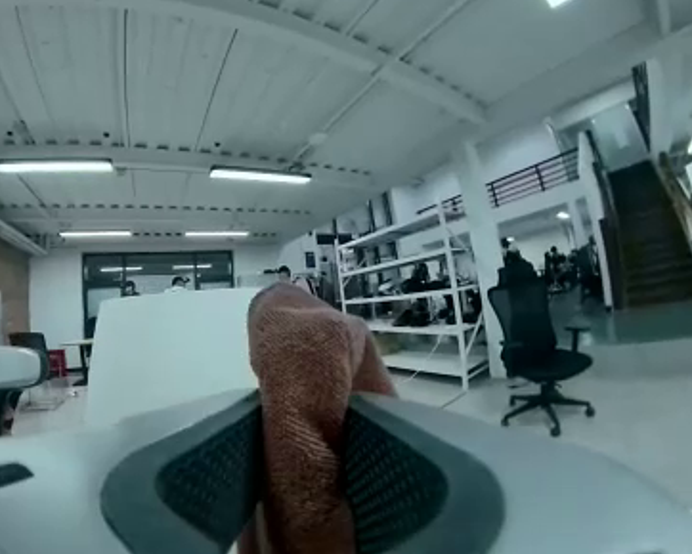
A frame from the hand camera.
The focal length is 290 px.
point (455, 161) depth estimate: 10.2 feet
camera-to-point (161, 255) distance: 14.5 feet
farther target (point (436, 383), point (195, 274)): point (195, 274)
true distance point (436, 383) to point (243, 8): 11.8 feet
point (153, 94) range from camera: 5.8 feet
